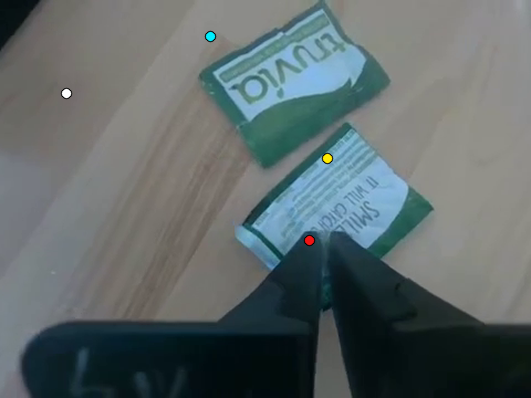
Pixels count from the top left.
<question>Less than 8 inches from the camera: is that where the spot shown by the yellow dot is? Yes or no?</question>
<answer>Yes</answer>
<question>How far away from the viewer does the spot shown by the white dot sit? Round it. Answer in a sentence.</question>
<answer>The spot shown by the white dot sits about 4 inches away.</answer>
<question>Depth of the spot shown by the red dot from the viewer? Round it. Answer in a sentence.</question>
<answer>The depth is 4 inches.</answer>
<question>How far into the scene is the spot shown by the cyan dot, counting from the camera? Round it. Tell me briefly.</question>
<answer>Roughly 4 inches.</answer>
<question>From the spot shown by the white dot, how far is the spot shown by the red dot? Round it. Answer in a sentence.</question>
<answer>That's roughly 3 inches.</answer>
